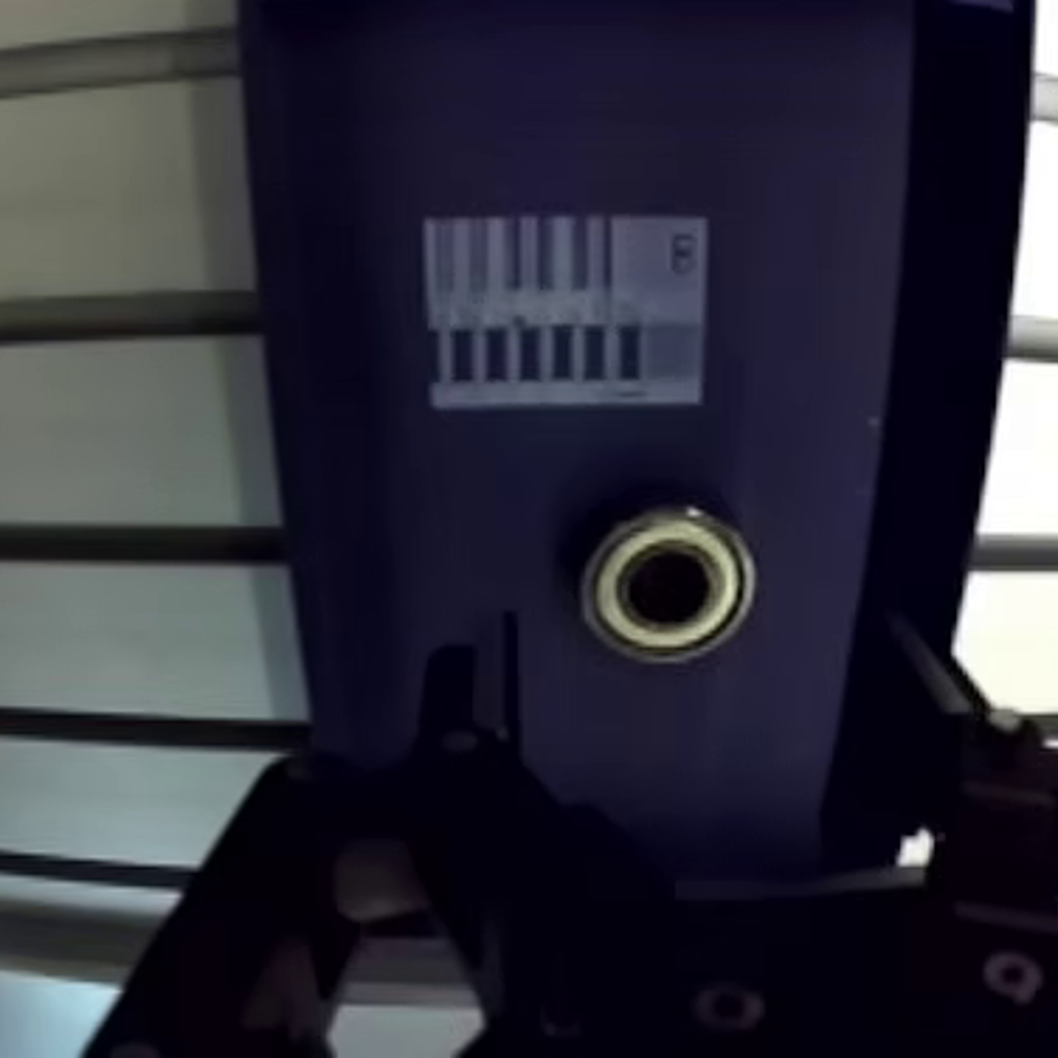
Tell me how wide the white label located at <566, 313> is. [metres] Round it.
about 0.04m
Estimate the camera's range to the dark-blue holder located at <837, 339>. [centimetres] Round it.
about 19cm
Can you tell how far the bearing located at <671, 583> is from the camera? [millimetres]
about 211mm
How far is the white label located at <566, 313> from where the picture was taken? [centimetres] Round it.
about 19cm
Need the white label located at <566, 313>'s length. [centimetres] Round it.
about 5cm
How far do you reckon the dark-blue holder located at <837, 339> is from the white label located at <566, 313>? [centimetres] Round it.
about 5cm
